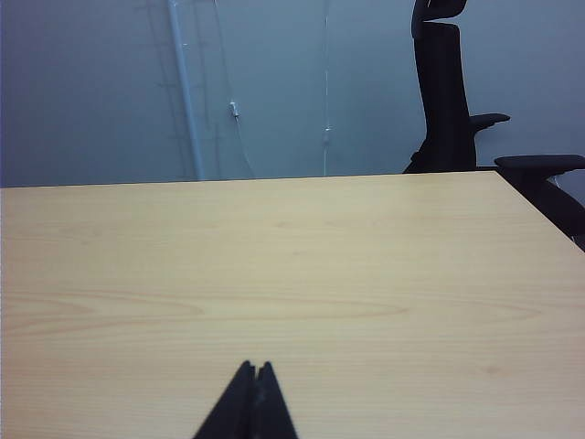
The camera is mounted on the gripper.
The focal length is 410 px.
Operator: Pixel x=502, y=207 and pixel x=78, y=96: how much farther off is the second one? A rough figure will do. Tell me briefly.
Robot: About 55 in.
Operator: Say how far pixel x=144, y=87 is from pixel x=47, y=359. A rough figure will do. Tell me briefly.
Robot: Around 73 in.
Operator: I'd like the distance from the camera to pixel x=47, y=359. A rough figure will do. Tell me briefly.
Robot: 14 in from the camera.
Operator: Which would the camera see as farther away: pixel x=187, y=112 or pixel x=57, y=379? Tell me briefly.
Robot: Pixel x=187, y=112 is deeper.
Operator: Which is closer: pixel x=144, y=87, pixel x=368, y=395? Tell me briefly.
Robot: That's pixel x=368, y=395.
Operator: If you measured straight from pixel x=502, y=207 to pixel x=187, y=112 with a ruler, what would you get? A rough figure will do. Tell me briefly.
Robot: Somewhere around 67 in.
